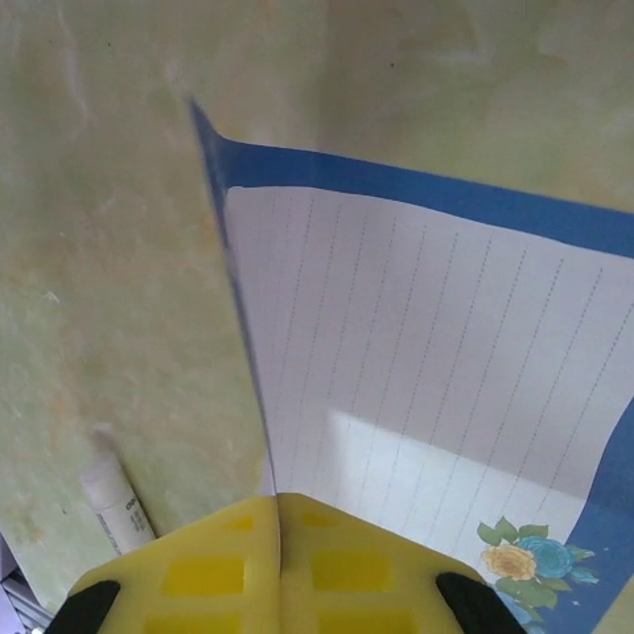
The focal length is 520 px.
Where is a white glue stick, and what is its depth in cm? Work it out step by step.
Pixel: (115, 505)
Edge pixels: (94, 509), (133, 490)
Apparent size = √((133 − 94)² + (509 − 490)²) = 43 px
Physical size ≈ 2.5 cm
Depth = focal length × physical size ÷ apparent size = 520 × 2.5 ÷ 43 = 30.2 cm
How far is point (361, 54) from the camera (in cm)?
14.3
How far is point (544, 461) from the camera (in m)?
0.160
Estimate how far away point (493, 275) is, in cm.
14.6
